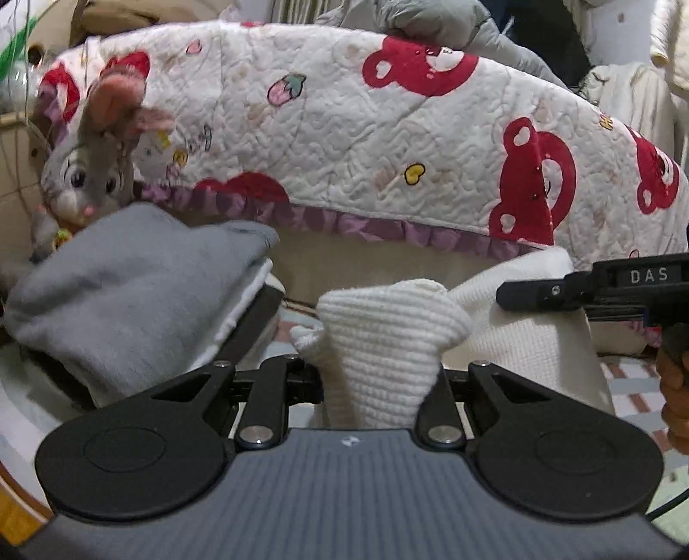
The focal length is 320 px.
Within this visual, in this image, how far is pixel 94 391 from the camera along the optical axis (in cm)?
23.6

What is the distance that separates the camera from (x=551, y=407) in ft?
0.206

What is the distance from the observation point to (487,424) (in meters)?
0.072

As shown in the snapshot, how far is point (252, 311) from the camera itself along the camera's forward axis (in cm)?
44.2

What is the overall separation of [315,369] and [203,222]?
0.611 metres

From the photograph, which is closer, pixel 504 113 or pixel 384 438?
pixel 384 438

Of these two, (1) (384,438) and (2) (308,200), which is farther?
(2) (308,200)

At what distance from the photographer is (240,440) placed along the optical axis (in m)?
0.060

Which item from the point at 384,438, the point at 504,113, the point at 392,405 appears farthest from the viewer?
the point at 504,113

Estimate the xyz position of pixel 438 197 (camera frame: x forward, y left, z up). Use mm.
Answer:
(553, -161, 137)

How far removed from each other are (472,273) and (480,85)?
0.372 m

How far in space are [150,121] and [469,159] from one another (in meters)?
0.559

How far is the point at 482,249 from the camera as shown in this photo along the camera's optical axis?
1.885ft

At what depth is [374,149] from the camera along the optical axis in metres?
0.540

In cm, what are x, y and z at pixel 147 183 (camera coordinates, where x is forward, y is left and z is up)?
(57.6, 43.5, 19.4)

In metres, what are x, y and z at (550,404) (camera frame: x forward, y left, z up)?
(0.065, -0.051, -0.033)

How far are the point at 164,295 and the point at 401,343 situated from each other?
28.5 cm

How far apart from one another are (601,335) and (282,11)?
2.269 metres

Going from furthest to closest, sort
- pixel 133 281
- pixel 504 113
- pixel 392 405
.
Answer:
1. pixel 504 113
2. pixel 133 281
3. pixel 392 405

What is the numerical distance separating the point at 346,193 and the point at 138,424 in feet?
1.779

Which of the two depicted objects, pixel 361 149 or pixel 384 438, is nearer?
pixel 384 438

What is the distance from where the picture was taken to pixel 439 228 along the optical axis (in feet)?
1.870

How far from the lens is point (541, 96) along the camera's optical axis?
0.484 m
